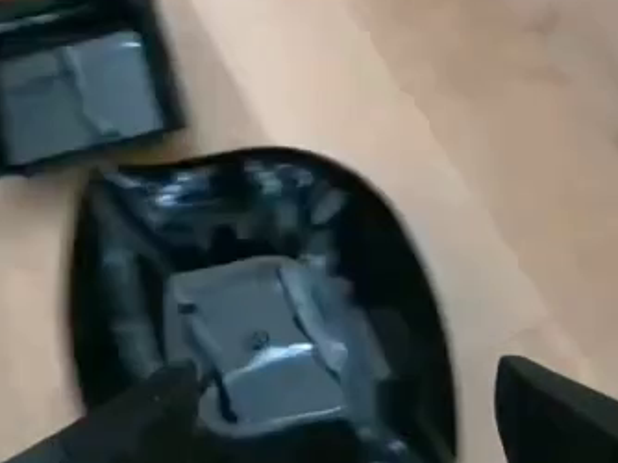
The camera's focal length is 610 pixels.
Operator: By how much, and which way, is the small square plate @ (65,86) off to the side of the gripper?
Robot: left: 3.1 inches
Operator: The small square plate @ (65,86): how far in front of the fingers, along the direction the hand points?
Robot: 4.0 inches
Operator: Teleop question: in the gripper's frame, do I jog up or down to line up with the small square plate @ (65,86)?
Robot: up
